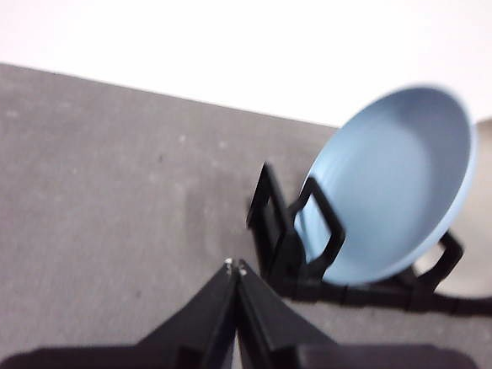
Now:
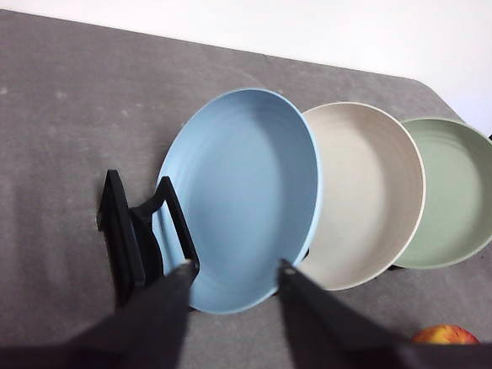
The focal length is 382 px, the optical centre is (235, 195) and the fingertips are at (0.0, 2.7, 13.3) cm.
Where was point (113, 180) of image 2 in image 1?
[269, 172]
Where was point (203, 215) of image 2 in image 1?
[345, 212]
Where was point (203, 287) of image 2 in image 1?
[340, 266]
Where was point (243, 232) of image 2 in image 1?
[388, 218]
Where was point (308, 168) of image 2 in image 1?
[460, 148]
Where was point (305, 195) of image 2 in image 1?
[454, 174]
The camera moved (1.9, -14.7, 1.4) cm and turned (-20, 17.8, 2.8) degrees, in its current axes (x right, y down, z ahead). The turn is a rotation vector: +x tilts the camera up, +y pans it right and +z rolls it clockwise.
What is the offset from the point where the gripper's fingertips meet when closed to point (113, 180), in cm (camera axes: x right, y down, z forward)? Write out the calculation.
Match in image 1: (269, 172)
Lens distortion: small
With the camera's turn undone = (269, 172) rotated by (20, -17.8, -2.8) degrees = (140, 27)
Disparity in y = 27 - 180 = -153 px
Pixels from centre = 27 - 195 = -168 px
Depth = (focal length · move down - pixels from centre · move ahead) / disparity = (382 · (-14.7) - (-168) · 1.4) / (-153) = (-5615.4 - (-235.2)) / (-153) = -5380.2 / (-153) = 35.2 cm
Right of the camera = (x - centre x) · depth / focal length = (113 - 235) · 35.2 / 382 = -11.2 cm
Down from the camera = (y - centre y) · depth / focal length = (180 - 195) · 35.2 / 382 = -1.4 cm
From the fingertips = (right, down, depth) - fingertips = (-11.2, -1.4, 35.2) - (0.0, 2.7, 13.3) = (-11.2, -4.1, 21.9) cm
Between the fingers? no
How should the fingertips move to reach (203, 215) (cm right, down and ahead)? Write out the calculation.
Match in image 1: (345, 212)
Lens distortion: small
With the camera's turn undone = (345, 212) rotated by (20, -17.8, -2.8) degrees = (222, 73)
Disparity in y = 73 - 215 = -142 px
Pixels from centre = 73 - 195 = -122 px
Depth = (focal length · move down - pixels from centre · move ahead) / disparity = (382 · (-14.7) - (-122) · 1.4) / (-142) = (-5615.4 - (-170.8)) / (-142) = -5444.6 / (-142) = 38.3 cm
Right of the camera = (x - centre x) · depth / focal length = (203 - 235) · 38.3 / 382 = -3.2 cm
Down from the camera = (y - centre y) · depth / focal length = (215 - 195) · 38.3 / 382 = 2.0 cm
From the fingertips = (right, down, depth) - fingertips = (-3.2, 2.0, 38.3) - (0.0, 2.7, 13.3) = (-3.2, -0.7, 25.0) cm
Between the fingers? no
